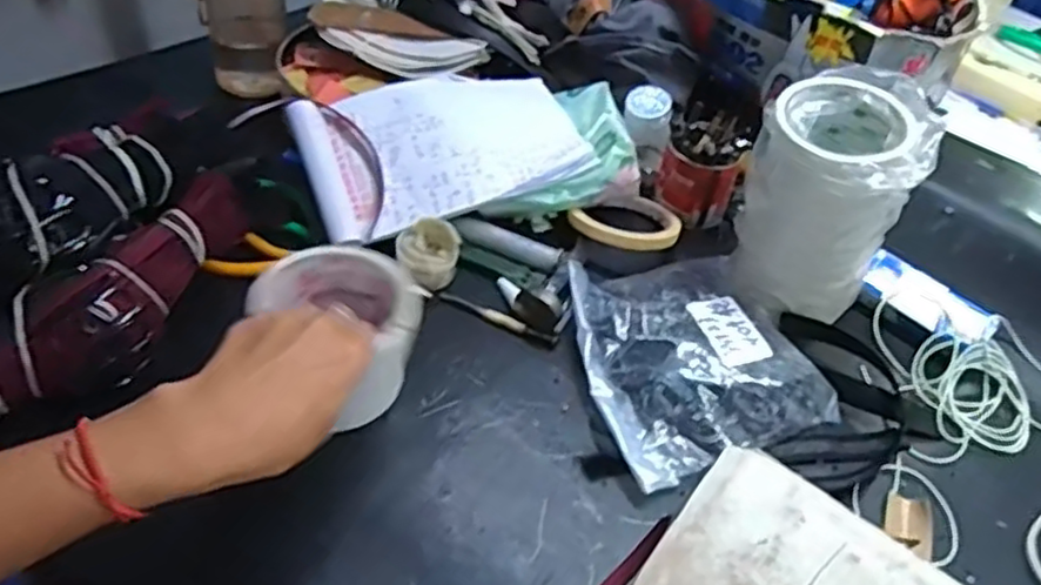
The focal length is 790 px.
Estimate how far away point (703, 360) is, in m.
0.54
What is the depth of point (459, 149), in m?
0.63
